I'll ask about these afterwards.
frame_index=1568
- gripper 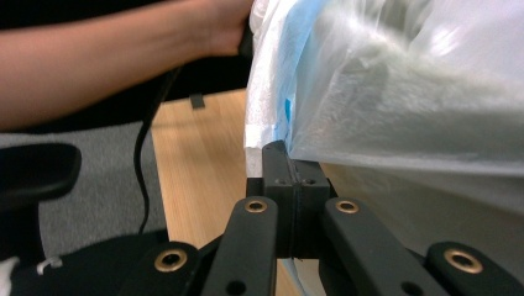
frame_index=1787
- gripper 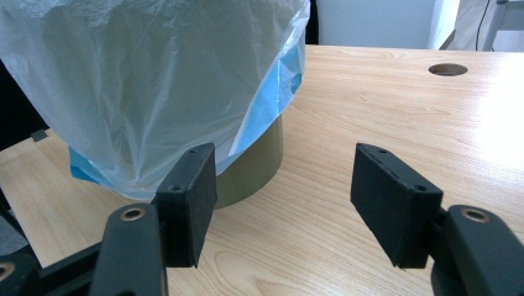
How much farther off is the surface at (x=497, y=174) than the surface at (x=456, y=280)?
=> roughly 0.164 m
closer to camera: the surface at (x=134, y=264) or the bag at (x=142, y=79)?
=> the surface at (x=134, y=264)
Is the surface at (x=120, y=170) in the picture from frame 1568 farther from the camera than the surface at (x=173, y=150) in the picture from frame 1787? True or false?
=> true
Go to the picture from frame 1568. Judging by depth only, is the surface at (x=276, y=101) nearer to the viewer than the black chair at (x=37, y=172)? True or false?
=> true
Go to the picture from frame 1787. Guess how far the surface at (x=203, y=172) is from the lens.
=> roughly 0.088 m
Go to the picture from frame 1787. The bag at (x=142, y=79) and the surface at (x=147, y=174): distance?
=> roughly 0.067 m
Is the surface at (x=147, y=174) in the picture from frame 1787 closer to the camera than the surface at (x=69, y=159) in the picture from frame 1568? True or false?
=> true
